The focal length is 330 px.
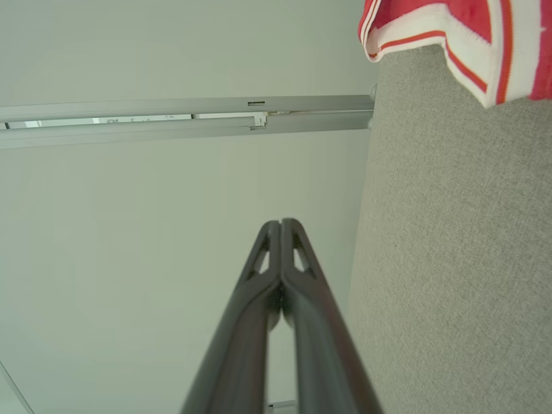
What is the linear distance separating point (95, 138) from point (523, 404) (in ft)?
2.010

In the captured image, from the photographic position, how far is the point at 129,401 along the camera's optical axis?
84.7 centimetres

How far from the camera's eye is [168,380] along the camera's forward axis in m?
0.826

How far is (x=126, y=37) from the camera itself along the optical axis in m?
0.533

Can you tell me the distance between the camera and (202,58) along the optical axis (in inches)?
22.34

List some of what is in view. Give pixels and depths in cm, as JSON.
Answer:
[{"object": "table", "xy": [514, 265], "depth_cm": 19.0}, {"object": "jersey", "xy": [514, 14], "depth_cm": 12.2}]

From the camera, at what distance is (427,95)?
26.9 centimetres

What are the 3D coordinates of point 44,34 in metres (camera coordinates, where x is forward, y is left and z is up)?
(0.512, 0.373, 0.278)

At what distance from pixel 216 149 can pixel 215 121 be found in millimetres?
57

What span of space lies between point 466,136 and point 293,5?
1.491 ft

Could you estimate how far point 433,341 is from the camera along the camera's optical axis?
27.6cm

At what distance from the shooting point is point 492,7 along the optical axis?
0.417ft

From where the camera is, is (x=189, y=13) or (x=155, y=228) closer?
(x=189, y=13)

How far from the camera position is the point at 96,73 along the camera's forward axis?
54.9 centimetres

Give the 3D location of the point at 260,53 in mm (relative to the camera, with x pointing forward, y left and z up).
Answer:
(580, 27, 269)

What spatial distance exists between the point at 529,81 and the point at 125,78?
58.7 cm

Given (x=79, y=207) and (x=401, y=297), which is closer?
(x=401, y=297)

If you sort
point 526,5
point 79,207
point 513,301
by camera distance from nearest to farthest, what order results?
point 526,5
point 513,301
point 79,207
